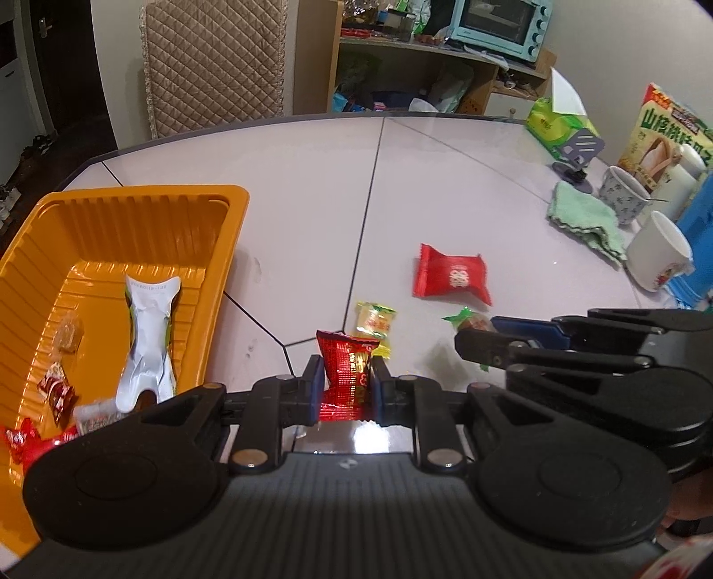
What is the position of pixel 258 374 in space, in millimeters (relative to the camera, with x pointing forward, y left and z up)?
(215, 61, -64)

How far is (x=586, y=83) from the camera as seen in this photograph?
80.5 centimetres

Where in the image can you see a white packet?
[147, 343]

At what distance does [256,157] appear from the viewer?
37.5 cm

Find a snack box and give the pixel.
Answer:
(664, 134)

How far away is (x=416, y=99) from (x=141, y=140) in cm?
107.9

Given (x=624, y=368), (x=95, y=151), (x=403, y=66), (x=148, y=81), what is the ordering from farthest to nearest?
(x=95, y=151)
(x=403, y=66)
(x=148, y=81)
(x=624, y=368)

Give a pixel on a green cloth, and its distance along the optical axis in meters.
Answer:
(584, 218), 0.347 meters

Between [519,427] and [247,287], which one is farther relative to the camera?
[247,287]

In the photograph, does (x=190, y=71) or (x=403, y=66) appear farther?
(x=403, y=66)

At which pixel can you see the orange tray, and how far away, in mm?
[134,201], 216 mm

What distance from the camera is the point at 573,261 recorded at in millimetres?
330

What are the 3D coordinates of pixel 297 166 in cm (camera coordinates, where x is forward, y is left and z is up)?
(37.0, 5.9, 13.4)

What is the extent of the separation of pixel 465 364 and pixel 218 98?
1.001 meters

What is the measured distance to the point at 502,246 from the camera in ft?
1.068

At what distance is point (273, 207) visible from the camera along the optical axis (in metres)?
0.321

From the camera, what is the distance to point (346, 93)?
3.700 feet

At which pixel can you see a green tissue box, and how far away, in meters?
[555,125], 0.490 meters

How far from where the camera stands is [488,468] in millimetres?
53

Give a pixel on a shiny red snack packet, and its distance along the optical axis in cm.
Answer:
(346, 370), 15.0 cm

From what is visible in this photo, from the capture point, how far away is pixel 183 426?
2.62 inches

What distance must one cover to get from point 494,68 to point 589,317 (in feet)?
3.697

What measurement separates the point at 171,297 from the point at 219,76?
887mm
